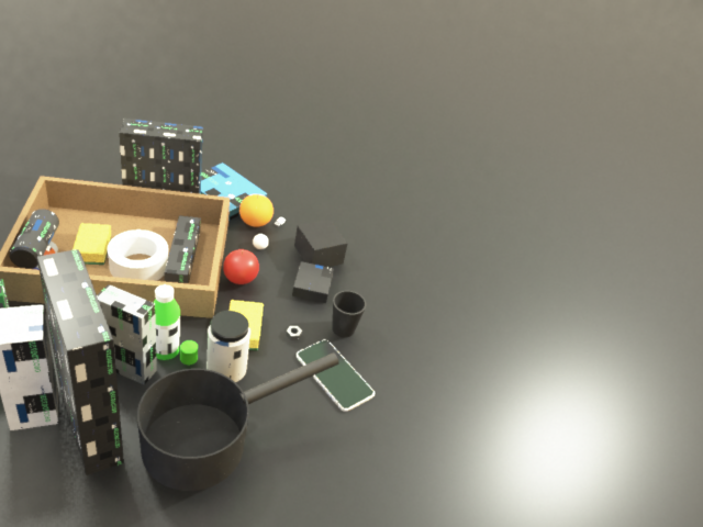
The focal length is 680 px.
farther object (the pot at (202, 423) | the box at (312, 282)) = box
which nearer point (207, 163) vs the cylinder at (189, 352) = cylinder at (189, 352)
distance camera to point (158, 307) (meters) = 1.18
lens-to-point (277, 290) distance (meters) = 1.44
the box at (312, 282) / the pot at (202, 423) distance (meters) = 0.39
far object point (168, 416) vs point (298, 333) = point (298, 333)
